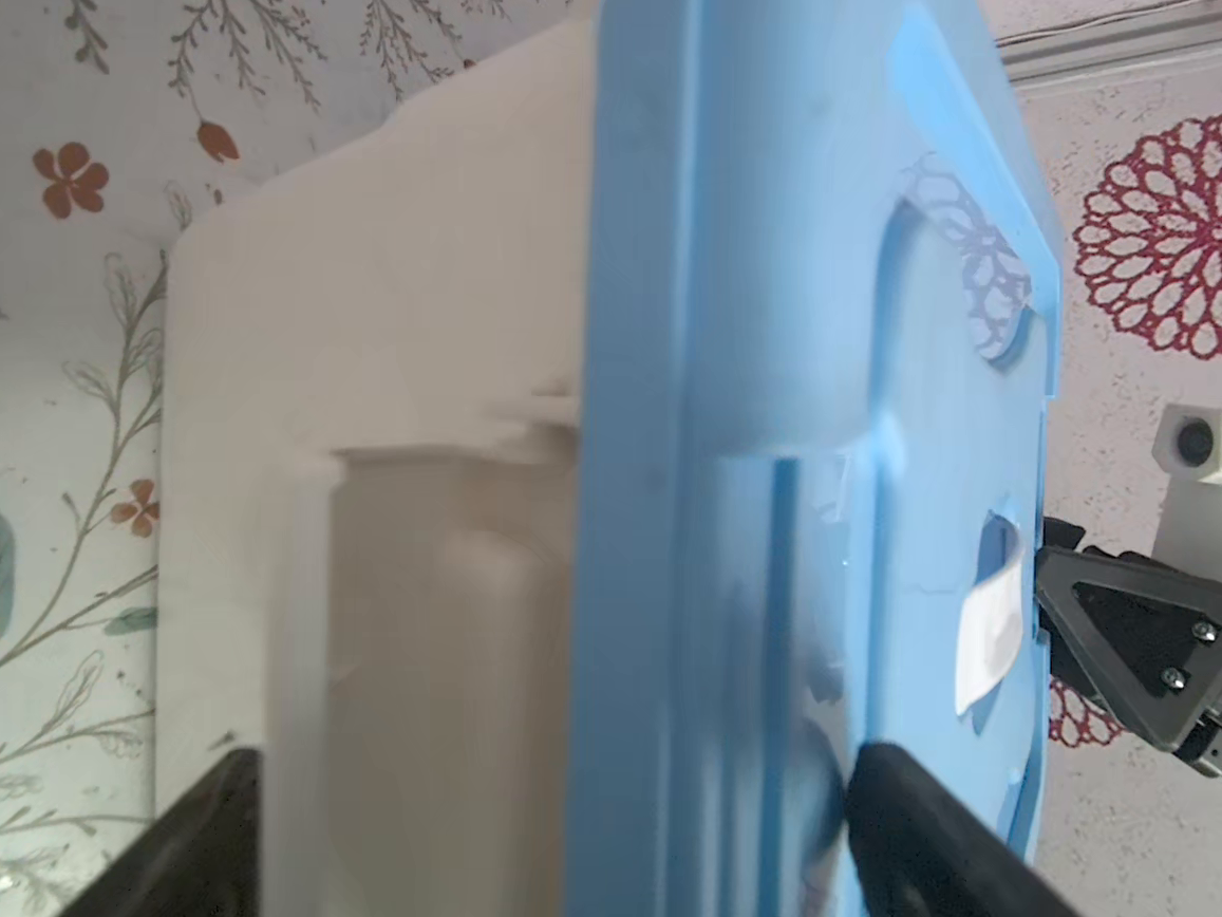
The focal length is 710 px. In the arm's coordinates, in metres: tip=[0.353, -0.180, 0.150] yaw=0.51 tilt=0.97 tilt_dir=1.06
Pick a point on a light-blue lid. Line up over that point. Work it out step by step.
Light-blue lid: pixel (826, 265)
Spot straight below the gripper: (567, 790)
Offset right in the picture ≈ 0.001 m
Offset up in the picture ≈ 0.063 m
Picture right, in the arm's axes = (cos(yaw), sin(yaw)) = (cos(0.51), sin(0.51)) = (0.873, 0.488)
Picture up, in the arm's axes = (-sin(yaw), cos(yaw)) = (-0.488, 0.873)
Move = offset right × picture right + offset up × picture up = 0.001 × (0.873, 0.488) + 0.063 × (-0.488, 0.873) = (-0.030, 0.055) m
Goal = tip + move = (0.353, -0.180) + (-0.030, 0.055) = (0.323, -0.125) m
Length of the move = √((-0.030)² + 0.055²) = 0.063 m
Lined up before the move (within 0.02 m)? 0.063 ≥ 0.02, so no
